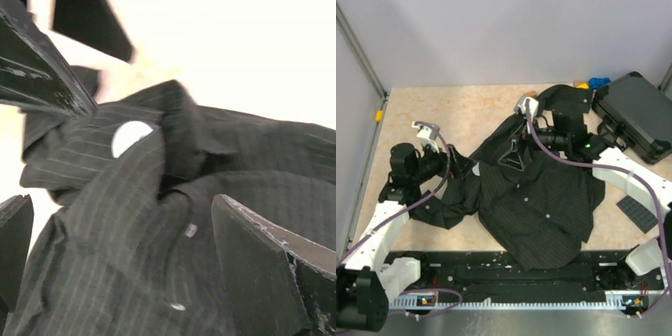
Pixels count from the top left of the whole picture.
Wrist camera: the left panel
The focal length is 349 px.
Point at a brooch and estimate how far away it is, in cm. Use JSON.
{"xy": [132, 137], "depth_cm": 28.4}
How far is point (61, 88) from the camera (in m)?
0.213
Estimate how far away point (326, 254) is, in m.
0.085
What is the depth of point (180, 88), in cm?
41.6
